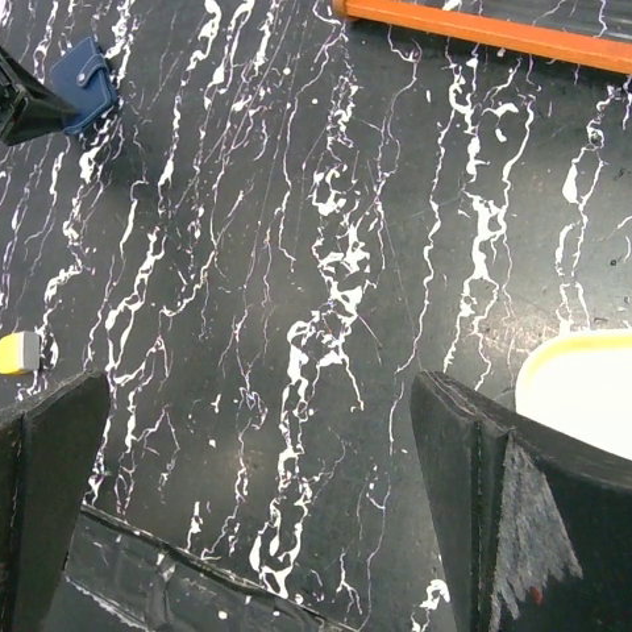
Give the horizontal offset in the image from the fingertips to the beige tray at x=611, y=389. Answer in millimeters. 211 mm to the right
how far do the fingers have to go forward to get to the beige tray
Answer in millimeters. Around 85 mm
